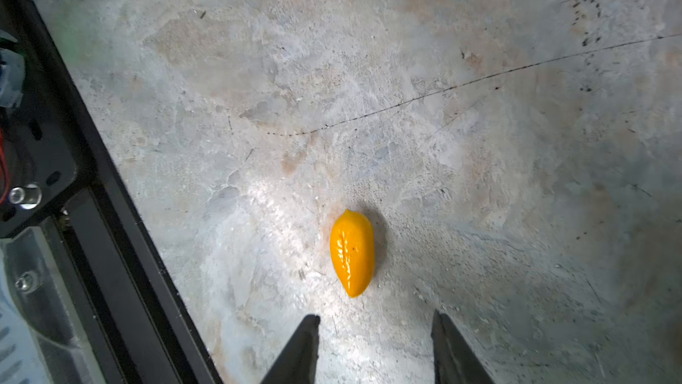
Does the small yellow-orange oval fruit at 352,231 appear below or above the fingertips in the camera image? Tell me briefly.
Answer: The small yellow-orange oval fruit at 352,231 appears above the fingertips in the camera image.
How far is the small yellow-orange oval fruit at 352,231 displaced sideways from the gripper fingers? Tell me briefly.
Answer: Should be 0.009 m left.
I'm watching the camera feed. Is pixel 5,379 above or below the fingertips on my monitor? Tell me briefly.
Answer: Pixel 5,379 appears below the fingertips in the 2D image.
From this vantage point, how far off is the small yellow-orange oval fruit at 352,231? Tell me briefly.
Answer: 0.144 m, roughly.
